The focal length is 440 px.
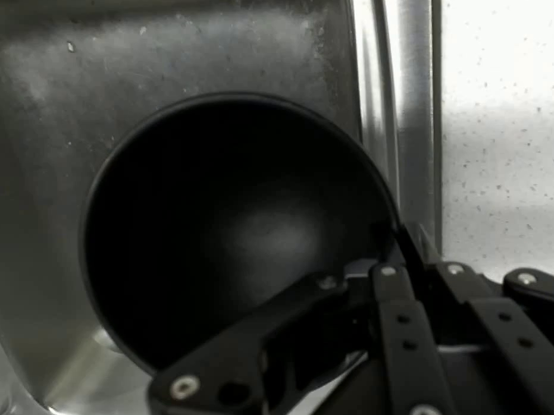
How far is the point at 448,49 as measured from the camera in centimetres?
26.2

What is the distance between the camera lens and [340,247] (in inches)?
8.43

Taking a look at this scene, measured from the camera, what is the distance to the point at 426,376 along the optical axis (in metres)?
0.08

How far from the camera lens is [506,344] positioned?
0.281 feet

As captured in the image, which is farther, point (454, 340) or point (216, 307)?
point (216, 307)

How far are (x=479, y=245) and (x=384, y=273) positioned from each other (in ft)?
0.71

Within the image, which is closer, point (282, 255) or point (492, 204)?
point (282, 255)

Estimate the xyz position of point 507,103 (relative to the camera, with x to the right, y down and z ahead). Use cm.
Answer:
(14.7, -6.7, 26.6)

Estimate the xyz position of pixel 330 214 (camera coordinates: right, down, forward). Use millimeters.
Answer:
(27, 3, 213)

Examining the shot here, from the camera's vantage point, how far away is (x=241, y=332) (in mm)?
102

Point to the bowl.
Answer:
[219, 222]

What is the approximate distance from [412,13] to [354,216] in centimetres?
14.2

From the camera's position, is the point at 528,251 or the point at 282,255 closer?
the point at 282,255

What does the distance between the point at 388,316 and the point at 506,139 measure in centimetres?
22.9

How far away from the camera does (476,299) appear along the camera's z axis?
0.338 feet

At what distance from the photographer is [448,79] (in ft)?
0.88

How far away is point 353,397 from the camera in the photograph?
3.29 inches

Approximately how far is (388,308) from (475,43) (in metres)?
0.22
